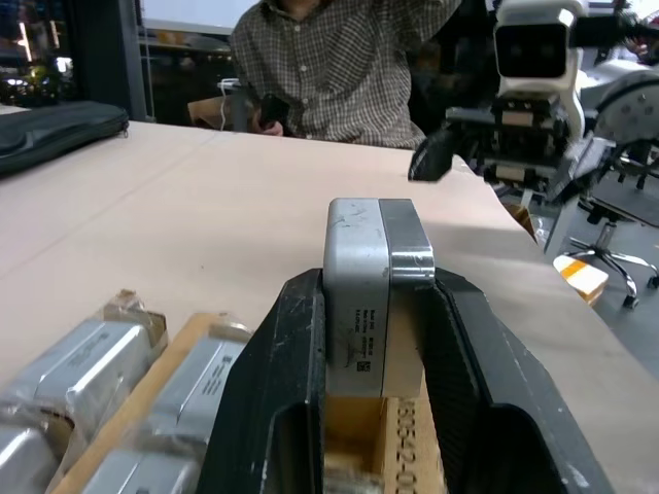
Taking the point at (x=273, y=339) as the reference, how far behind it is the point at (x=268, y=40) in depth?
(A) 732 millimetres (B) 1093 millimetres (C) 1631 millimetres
B
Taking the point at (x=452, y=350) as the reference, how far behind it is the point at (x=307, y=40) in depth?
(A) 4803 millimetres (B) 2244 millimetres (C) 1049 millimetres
C
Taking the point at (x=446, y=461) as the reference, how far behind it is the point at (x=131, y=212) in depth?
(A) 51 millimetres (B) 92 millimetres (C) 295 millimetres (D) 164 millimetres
C
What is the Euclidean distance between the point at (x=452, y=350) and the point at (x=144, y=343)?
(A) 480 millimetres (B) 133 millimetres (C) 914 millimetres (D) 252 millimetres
B
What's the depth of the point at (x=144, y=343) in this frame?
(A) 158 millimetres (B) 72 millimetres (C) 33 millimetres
A
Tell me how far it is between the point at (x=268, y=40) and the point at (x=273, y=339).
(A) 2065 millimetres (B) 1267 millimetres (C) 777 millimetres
B
